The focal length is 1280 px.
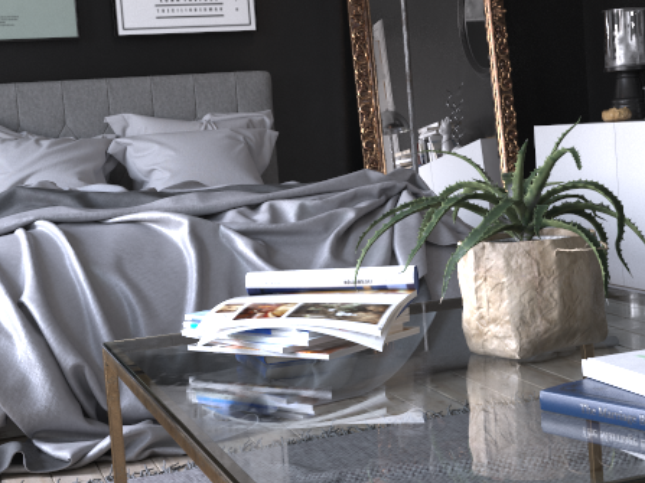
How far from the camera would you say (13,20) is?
22.6ft

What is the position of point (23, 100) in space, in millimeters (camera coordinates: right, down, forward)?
(-1536, -735, 6806)

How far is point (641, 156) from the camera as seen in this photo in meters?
6.14

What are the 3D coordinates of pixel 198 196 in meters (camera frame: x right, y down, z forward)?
(-0.47, -0.17, 4.97)

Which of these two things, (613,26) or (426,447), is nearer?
(426,447)

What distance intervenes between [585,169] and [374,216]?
2.29 meters

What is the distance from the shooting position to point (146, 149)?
6.56 meters

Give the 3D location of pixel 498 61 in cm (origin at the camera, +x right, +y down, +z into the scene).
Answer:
(106, -108, 760)

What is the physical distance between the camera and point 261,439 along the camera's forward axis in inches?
66.6

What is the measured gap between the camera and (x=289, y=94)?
7375mm

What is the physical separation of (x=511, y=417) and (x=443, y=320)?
2.79 feet

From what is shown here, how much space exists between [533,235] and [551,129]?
5029 millimetres

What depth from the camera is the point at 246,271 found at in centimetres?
455

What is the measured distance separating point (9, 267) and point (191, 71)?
301 centimetres

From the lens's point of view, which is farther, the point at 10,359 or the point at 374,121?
the point at 374,121

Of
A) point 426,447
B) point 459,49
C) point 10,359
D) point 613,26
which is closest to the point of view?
point 426,447

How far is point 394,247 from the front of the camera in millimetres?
4641

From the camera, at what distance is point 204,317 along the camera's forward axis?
2198 mm

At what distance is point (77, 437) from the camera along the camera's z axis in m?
4.15

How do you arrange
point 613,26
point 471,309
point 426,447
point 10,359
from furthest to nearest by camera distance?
point 613,26
point 10,359
point 471,309
point 426,447

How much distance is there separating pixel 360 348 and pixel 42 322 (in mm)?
2250

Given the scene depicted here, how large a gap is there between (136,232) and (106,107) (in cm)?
245

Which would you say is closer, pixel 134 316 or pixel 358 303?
pixel 358 303
